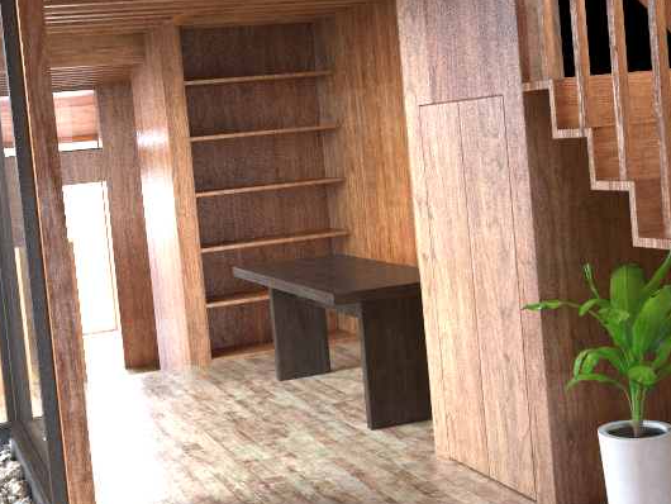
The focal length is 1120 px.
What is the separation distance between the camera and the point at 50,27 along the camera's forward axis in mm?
6792

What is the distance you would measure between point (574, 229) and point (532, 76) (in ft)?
4.13

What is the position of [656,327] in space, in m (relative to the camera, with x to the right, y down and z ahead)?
(1.05, 0.24, 3.76)

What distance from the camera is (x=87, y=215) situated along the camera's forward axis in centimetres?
1194

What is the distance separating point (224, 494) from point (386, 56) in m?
3.31

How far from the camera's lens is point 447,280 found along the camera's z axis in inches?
191

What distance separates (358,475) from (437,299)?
0.83 metres

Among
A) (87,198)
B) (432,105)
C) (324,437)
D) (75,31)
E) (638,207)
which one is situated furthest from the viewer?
(87,198)

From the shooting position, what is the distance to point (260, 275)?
6.40m

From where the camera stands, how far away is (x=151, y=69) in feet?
25.1

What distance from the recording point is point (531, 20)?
5217 mm

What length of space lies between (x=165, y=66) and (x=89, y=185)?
4807 mm

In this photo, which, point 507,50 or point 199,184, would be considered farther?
point 199,184

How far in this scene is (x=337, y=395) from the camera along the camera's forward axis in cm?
640

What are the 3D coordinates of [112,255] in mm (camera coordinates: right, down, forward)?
(-1994, 28, 9927)

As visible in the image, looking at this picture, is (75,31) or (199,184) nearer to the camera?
(75,31)

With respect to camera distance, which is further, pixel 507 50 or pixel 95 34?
pixel 95 34

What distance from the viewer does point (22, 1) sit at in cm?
424

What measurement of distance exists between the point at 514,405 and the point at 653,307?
3.04 feet

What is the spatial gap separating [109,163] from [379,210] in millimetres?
3286

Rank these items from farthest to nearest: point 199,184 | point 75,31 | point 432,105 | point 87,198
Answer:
point 87,198, point 199,184, point 75,31, point 432,105

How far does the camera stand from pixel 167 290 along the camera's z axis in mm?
7984

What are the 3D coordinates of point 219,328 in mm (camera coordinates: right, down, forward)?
(-835, 549, 8063)
